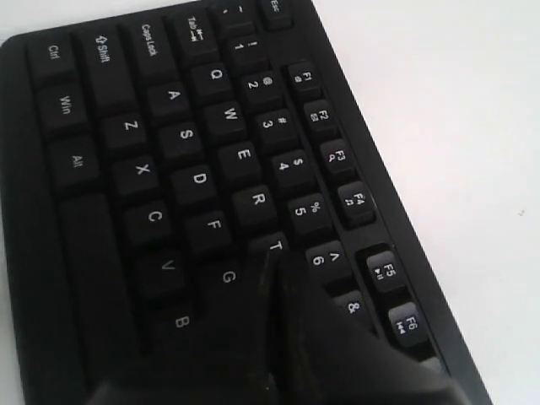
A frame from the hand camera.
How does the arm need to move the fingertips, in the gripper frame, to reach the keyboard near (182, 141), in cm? To get to the keyboard: 3.4 cm left, 3.4 cm up and 5.4 cm forward.
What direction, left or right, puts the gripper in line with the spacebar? For the spacebar, it's left.
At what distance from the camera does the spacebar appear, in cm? Looks like 13.6 cm.
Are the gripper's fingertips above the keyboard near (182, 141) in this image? No.
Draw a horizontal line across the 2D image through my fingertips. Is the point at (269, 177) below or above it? The point at (269, 177) appears above the fingertips in the 2D image.
